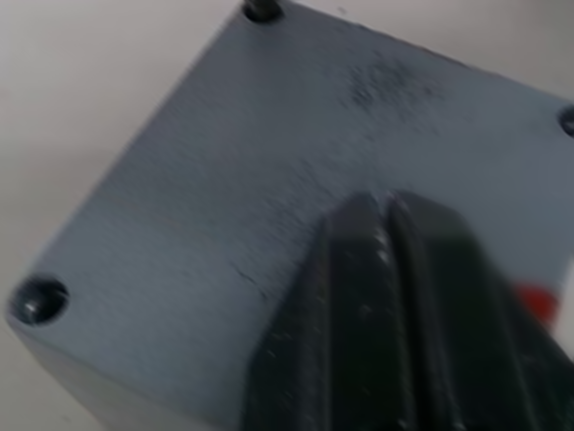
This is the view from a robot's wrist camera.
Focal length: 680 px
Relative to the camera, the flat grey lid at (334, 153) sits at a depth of 116 millimeters.
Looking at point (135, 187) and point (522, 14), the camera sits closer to point (135, 187).
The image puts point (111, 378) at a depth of 99 millimeters.
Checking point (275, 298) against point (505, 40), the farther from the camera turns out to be point (505, 40).
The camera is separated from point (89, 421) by 145 millimeters.
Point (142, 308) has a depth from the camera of 101 millimeters.
